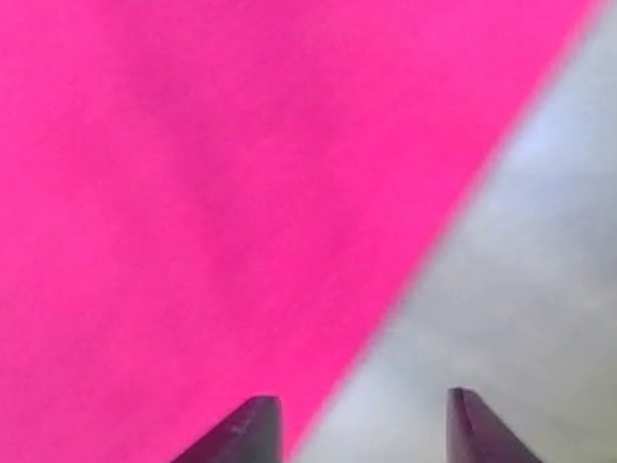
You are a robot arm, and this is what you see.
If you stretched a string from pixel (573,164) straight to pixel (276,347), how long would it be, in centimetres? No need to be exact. about 10 centimeters
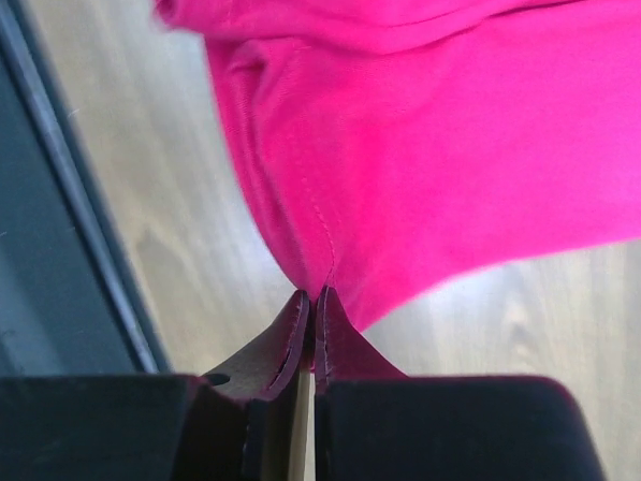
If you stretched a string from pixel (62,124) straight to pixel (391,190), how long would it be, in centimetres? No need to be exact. about 16 centimeters
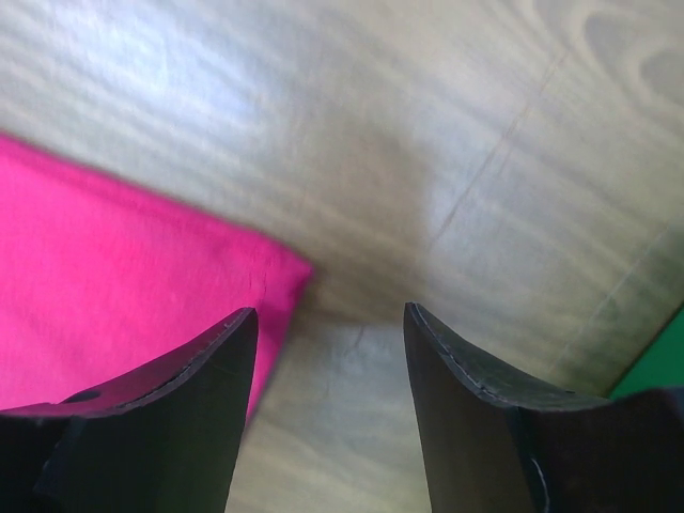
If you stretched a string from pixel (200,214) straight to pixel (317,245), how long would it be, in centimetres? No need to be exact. about 4 centimeters
